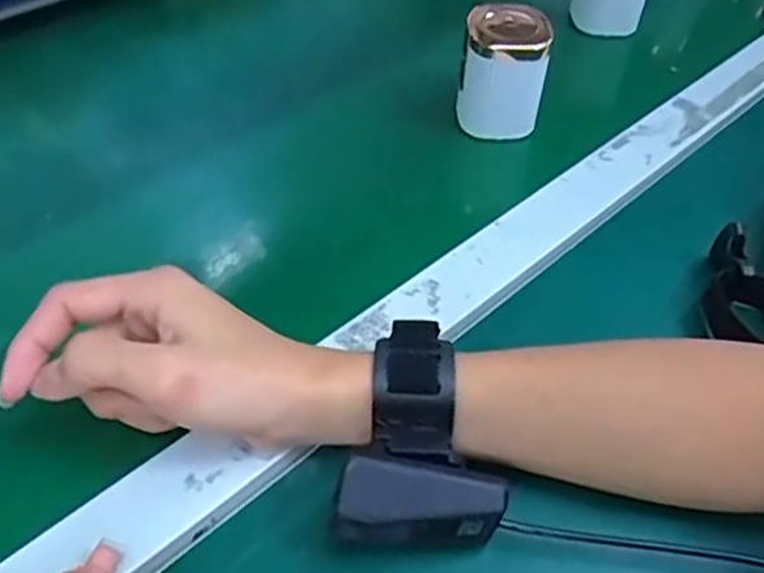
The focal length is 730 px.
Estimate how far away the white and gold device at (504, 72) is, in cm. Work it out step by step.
Endpoints: (513, 3), (495, 140)
Real size ≈ 9.5 cm
Size in pixels = sqrt((513 - 495)^2 + (140 - 3)^2) = 138 px
Distance from the camera = focal length * real size / size in pixels = 730 * 9.5 / 138 = 50.3 cm
